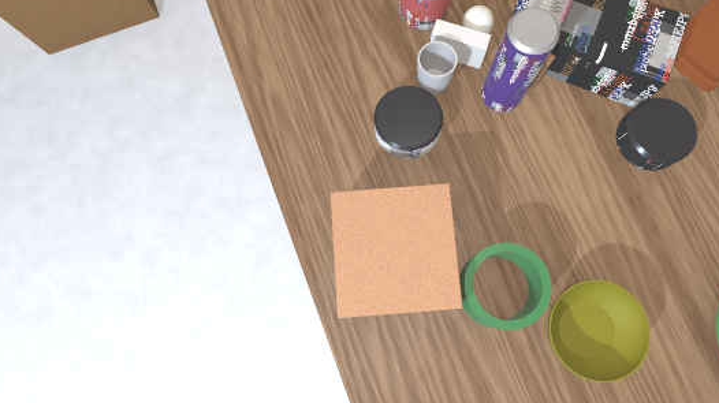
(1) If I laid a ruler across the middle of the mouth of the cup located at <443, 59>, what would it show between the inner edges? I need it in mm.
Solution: 43 millimeters
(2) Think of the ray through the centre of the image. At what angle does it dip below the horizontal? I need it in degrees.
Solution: 75 degrees
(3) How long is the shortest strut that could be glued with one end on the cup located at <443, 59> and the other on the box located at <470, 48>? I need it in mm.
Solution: 16 millimeters
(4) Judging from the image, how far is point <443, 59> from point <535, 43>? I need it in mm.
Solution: 139 millimeters
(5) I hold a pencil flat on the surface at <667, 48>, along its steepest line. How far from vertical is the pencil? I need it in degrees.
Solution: 90 degrees
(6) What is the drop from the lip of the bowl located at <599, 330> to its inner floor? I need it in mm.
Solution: 32 millimeters
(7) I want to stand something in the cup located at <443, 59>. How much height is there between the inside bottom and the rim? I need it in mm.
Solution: 48 millimeters
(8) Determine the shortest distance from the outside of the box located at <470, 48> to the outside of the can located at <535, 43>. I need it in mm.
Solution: 19 millimeters
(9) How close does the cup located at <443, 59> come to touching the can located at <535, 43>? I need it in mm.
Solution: 40 millimeters
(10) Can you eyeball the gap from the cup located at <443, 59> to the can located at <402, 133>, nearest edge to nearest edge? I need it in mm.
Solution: 6 millimeters
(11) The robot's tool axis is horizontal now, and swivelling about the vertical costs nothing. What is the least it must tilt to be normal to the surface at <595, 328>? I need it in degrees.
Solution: 90 degrees
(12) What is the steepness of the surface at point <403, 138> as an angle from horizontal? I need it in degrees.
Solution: 2 degrees
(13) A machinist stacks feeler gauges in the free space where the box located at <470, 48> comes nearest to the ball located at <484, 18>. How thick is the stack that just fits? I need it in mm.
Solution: 9 millimeters
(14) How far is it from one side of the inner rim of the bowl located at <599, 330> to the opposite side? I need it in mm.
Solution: 107 millimeters
